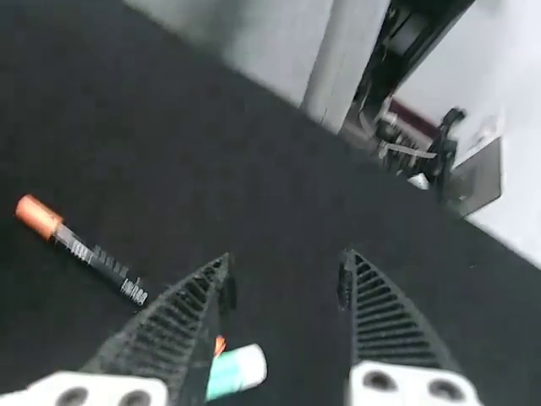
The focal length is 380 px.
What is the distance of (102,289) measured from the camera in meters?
0.215

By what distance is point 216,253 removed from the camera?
0.809 ft

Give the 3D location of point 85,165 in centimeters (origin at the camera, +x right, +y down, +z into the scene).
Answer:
(-11.5, -2.1, 24.6)

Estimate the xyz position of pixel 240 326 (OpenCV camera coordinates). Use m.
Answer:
(-0.015, 0.077, 0.230)

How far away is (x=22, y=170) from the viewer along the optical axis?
0.758 ft

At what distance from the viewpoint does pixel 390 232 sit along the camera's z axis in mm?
301

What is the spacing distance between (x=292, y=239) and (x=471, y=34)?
134.5 centimetres

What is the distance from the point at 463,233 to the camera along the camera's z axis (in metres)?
0.326

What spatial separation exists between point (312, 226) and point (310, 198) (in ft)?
0.076

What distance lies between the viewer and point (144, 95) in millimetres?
285

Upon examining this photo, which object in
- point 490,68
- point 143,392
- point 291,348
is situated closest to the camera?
point 143,392

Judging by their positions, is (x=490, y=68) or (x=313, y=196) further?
(x=490, y=68)

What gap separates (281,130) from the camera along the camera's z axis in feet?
1.021

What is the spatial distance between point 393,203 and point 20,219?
0.262 metres

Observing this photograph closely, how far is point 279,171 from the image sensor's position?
29.3 centimetres

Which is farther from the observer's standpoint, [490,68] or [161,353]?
[490,68]

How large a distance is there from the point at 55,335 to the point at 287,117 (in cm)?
22.3

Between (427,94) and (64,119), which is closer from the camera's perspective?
(64,119)

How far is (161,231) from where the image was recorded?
0.792ft

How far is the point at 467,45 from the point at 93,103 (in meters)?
1.394

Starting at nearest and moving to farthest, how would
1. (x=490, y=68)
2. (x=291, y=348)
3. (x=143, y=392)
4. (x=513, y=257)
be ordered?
(x=143, y=392)
(x=291, y=348)
(x=513, y=257)
(x=490, y=68)

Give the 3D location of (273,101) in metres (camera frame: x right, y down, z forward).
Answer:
(0.007, -0.081, 0.323)

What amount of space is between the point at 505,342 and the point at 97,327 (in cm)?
28.7
